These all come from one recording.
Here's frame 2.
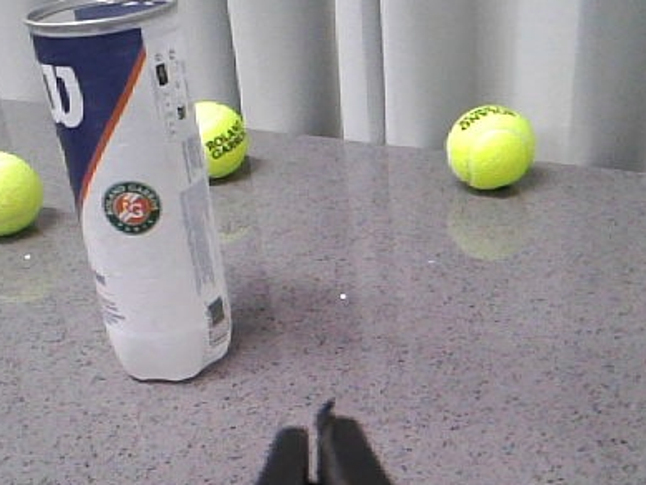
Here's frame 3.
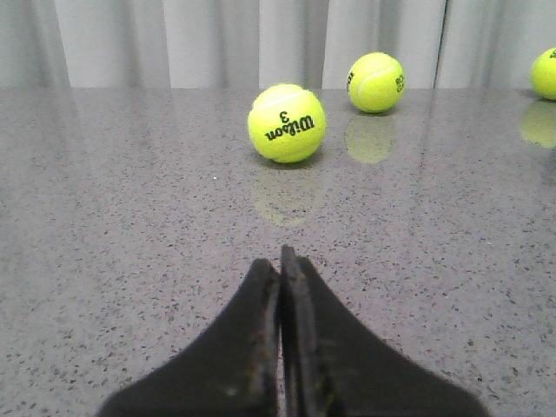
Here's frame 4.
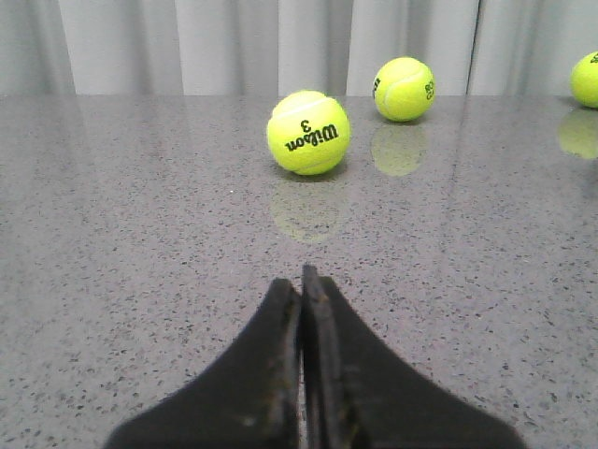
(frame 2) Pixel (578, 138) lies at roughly 70.3cm from the camera.
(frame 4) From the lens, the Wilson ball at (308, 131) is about 35.7cm away.
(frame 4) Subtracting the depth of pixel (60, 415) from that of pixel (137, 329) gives 4.4cm.
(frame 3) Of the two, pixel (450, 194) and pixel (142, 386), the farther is pixel (450, 194).
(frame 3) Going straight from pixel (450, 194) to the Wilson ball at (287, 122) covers 14.0cm.
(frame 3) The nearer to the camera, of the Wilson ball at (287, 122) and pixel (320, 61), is the Wilson ball at (287, 122).
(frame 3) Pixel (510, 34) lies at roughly 61.8cm from the camera.
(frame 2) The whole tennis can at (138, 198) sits 40.9cm from the camera.
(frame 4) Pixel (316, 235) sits 30.2cm from the camera.
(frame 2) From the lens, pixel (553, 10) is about 66.9cm away.
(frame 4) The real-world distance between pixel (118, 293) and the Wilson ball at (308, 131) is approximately 18.2cm.
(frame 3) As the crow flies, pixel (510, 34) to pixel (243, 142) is 44.5cm.
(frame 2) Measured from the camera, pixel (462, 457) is 40.5cm away.
